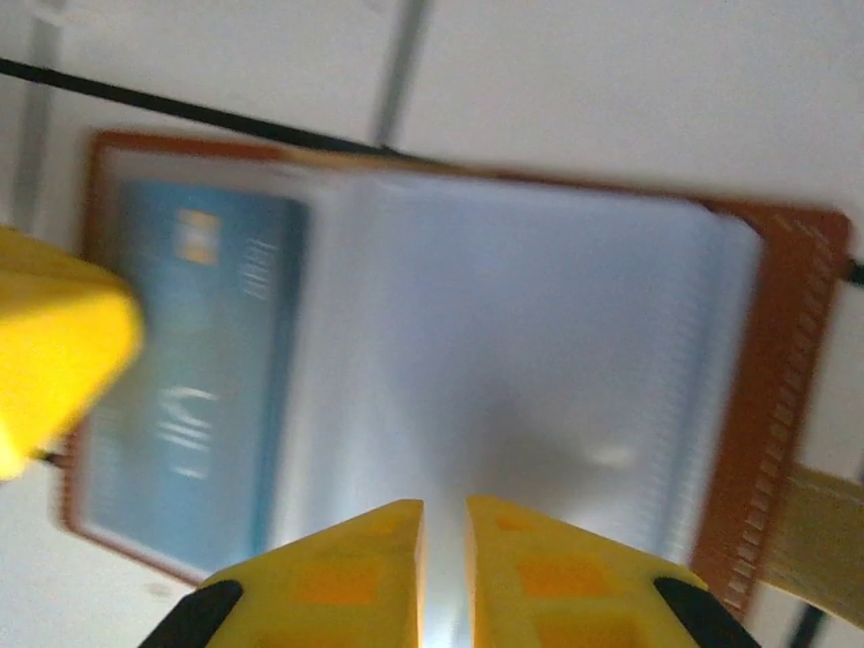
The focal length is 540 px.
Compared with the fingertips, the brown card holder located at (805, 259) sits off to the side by 5.6 centimetres to the right.
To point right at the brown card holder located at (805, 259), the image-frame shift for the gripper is up.
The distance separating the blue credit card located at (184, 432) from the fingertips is 6.4 centimetres.
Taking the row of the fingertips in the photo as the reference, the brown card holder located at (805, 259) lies above it.
